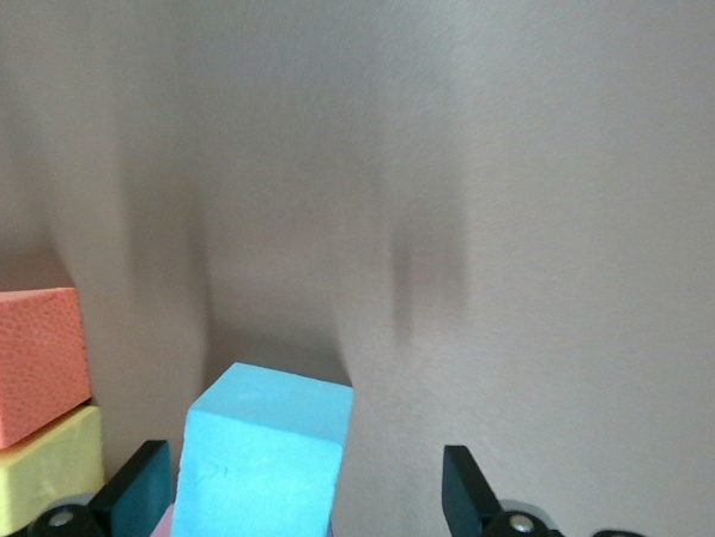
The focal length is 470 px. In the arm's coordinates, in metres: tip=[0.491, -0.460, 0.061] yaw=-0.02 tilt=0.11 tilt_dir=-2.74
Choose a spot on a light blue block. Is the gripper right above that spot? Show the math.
Light blue block: at (265, 432)
Going straight down, the gripper lands at: (307, 468)
Offset right in the picture ≈ -0.012 m
Offset up in the picture ≈ 0.018 m
Picture right, in the arm's axes = (cos(yaw), sin(yaw)) = (cos(-0.02), sin(-0.02)) = (1.000, -0.020)
Picture up, in the arm's axes = (-sin(yaw), cos(yaw)) = (0.020, 1.000)
Move = offset right × picture right + offset up × picture up = -0.012 × (1.000, -0.020) + 0.018 × (0.020, 1.000) = (-0.012, 0.018) m
Goal = tip + move = (0.491, -0.460) + (-0.012, 0.018) = (0.479, -0.442) m
Distance to move = √((-0.012)² + 0.018²) = 0.022 m
Lined up (within 0.02 m)? 0.022 ≥ 0.02, so no
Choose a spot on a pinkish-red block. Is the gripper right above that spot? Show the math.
Pinkish-red block: at (17, 347)
Going straight down, the gripper lands at: (307, 468)
Offset right in the picture ≈ -0.128 m
Offset up in the picture ≈ 0.037 m
Picture right, in the arm's axes = (cos(yaw), sin(yaw)) = (cos(-0.02), sin(-0.02)) = (1.000, -0.020)
Picture up, in the arm's axes = (-sin(yaw), cos(yaw)) = (0.020, 1.000)
Move = offset right × picture right + offset up × picture up = -0.128 × (1.000, -0.020) + 0.037 × (0.020, 1.000) = (-0.127, 0.040) m
Goal = tip + move = (0.491, -0.460) + (-0.127, 0.040) = (0.364, -0.420) m
Distance to move = √((-0.127)² + 0.040²) = 0.133 m
Lined up (within 0.02 m)? 0.133 ≥ 0.02, so no
